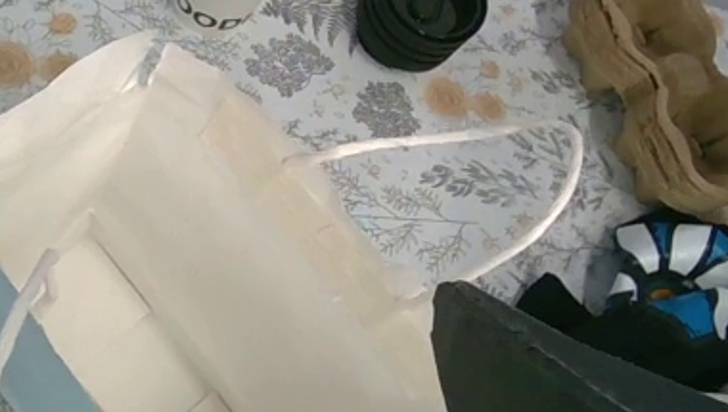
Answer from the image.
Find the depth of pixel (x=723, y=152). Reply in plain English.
Pixel (x=723, y=152) is at a depth of 75.1 centimetres.
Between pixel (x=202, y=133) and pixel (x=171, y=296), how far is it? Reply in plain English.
Straight-line distance, pixel (x=171, y=296) to pixel (x=202, y=133): 17.4 centimetres.
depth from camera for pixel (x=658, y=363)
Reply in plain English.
Pixel (x=658, y=363) sits 61.2 centimetres from the camera.
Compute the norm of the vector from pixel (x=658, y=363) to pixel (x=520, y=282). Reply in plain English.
The distance of pixel (x=658, y=363) from pixel (x=520, y=282) is about 11.6 centimetres.
